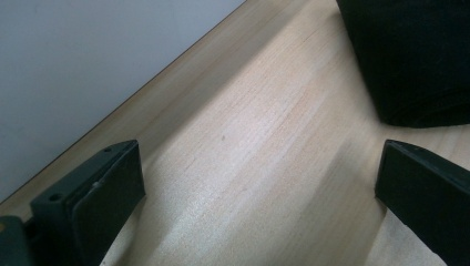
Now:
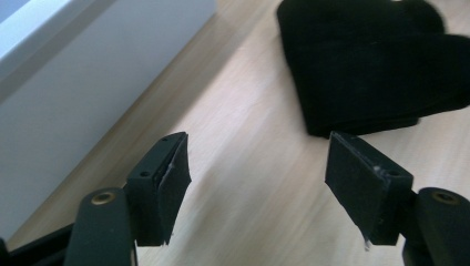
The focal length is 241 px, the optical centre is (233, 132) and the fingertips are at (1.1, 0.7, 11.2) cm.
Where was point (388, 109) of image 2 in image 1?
out of view
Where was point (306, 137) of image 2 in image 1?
[378, 128]
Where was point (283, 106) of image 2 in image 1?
[344, 90]
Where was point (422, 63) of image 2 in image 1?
out of view
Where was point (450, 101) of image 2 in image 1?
out of view
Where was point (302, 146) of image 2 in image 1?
[373, 138]
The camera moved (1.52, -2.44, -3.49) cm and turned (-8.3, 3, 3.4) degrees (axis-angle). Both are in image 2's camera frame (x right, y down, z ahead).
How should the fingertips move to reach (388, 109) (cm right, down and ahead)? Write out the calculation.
Same point in image 1: out of view, so can't triangulate
Depth ~ 11.9 cm
Right of the camera = (x - centre x) * depth / focal length = (388 - 233) * 11.9 / 241 = 7.7 cm
Down from the camera = (y - centre y) * depth / focal length = (109 - 132) * 11.9 / 241 = -1.1 cm
Offset = (right, down, depth) - fingertips = (7.7, -1.1, 11.9) - (1.1, 0.7, 11.2) = (6.6, -1.8, 0.7) cm
Between the fingers? no
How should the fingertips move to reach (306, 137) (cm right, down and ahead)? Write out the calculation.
Same point in image 1: (378, 128)
Lens distortion: small
Without the rotation = (378, 128) rotated by (8.3, -3, -3.4) degrees = (362, 85)
Parallax in x = 362 - 306 = 56 px
Pixels from centre = 362 - 233 = 129 px
Depth = (focal length * move right - pixels from centre * move ahead) / parallax = (241 * 1.52 - 129 * (-3.49)) / 56 = (366.32 - (-450.21)) / 56 = 816.53 / 56 = 14.6 cm
Right of the camera = (x - centre x) * depth / focal length = (306 - 233) * 14.6 / 241 = 4.4 cm
Down from the camera = (y - centre y) * depth / focal length = (137 - 132) * 14.6 / 241 = 0.3 cm
Offset = (right, down, depth) - fingertips = (4.4, 0.3, 14.6) - (1.1, 0.7, 11.2) = (3.3, -0.4, 3.4) cm
Between the fingers? no
